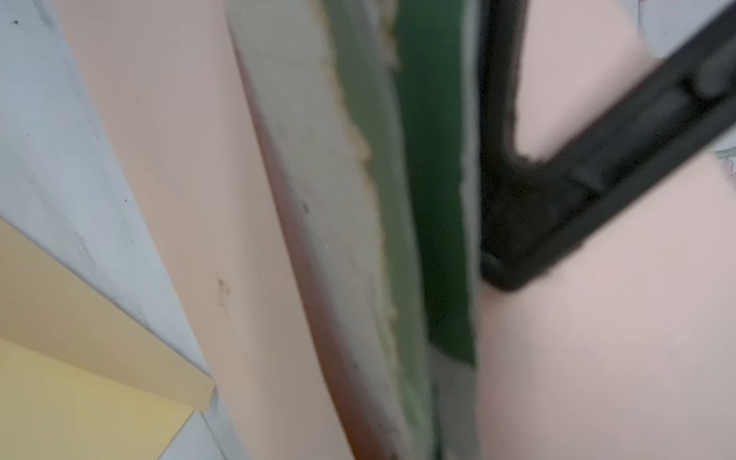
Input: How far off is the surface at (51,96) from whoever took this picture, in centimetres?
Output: about 17.8 cm
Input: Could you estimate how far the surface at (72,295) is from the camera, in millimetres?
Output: about 178 mm
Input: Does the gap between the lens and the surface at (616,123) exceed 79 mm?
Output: no
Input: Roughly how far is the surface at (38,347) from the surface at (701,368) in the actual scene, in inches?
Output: about 7.4 in
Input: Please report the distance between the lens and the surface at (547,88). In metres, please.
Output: about 0.063 m
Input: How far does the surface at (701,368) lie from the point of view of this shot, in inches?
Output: about 2.3 in
